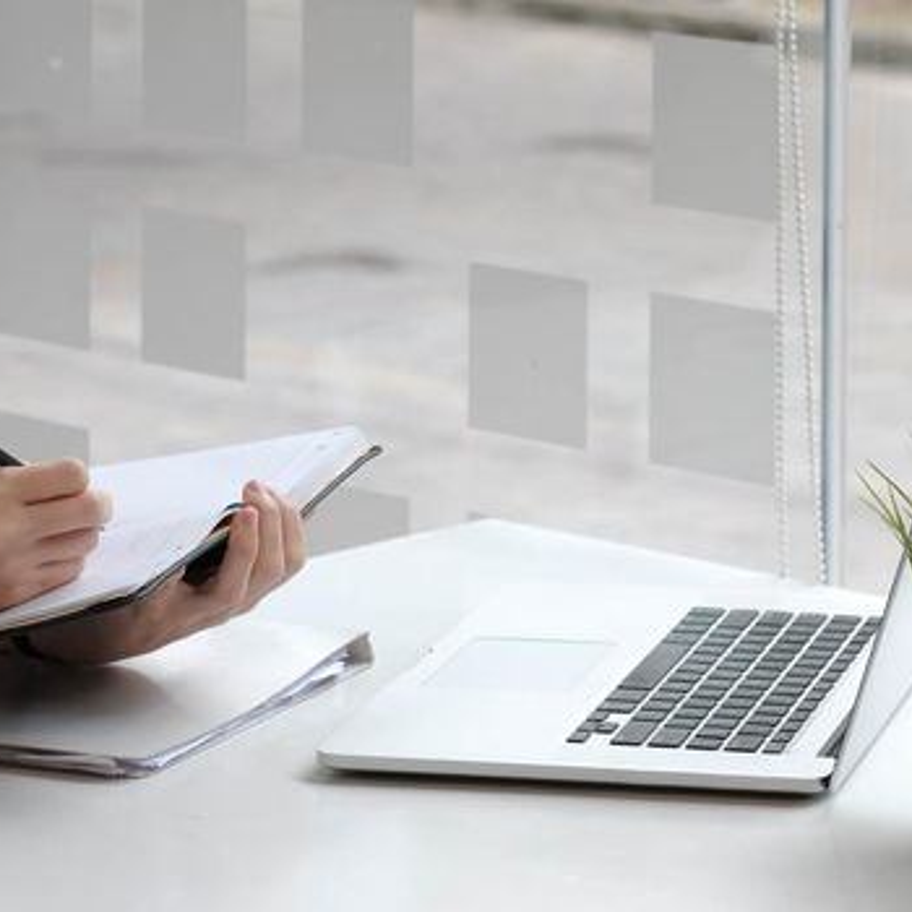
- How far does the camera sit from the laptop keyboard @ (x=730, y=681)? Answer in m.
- Roughly 2.479 meters from the viewpoint.
